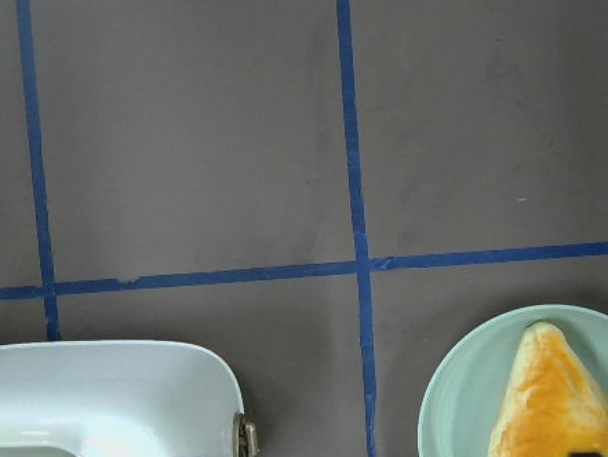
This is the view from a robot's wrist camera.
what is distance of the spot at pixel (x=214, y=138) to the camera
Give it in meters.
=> 0.497 metres
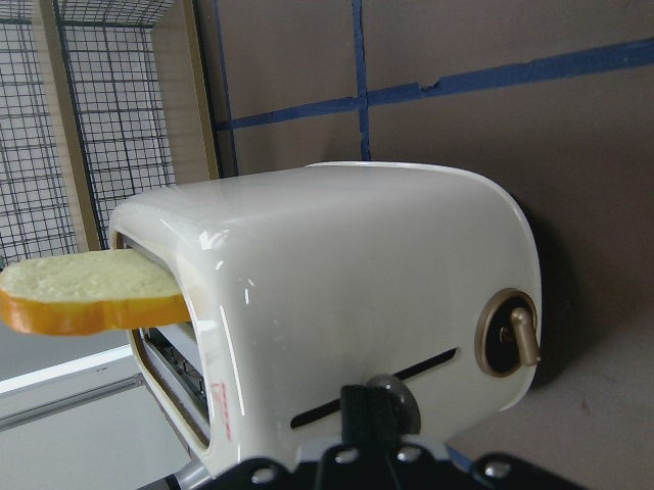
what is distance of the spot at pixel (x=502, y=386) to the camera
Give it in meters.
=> 0.223 metres
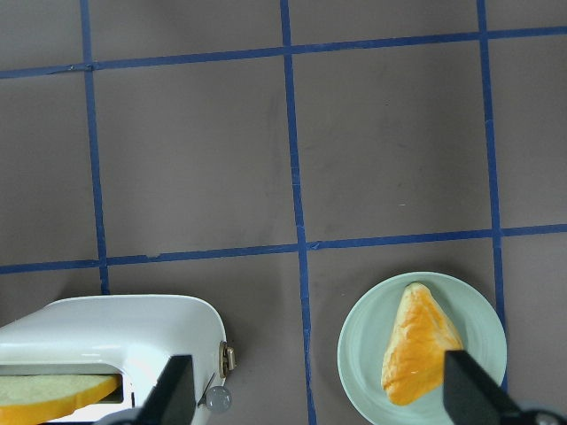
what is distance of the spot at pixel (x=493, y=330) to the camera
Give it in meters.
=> 0.485 metres
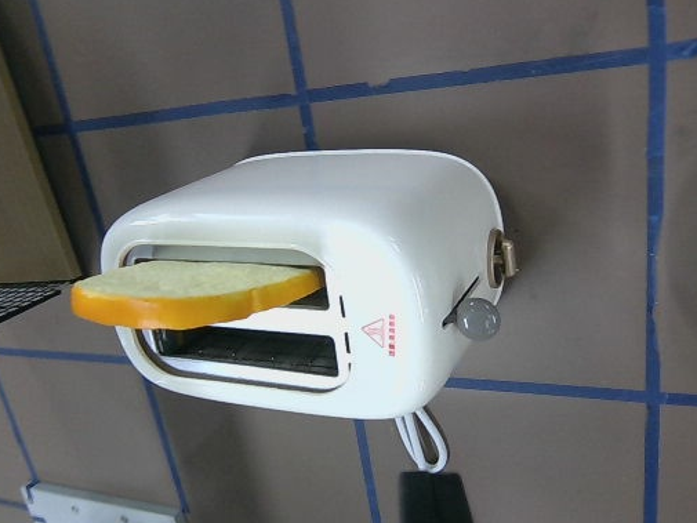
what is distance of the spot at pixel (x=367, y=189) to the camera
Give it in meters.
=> 0.367 metres
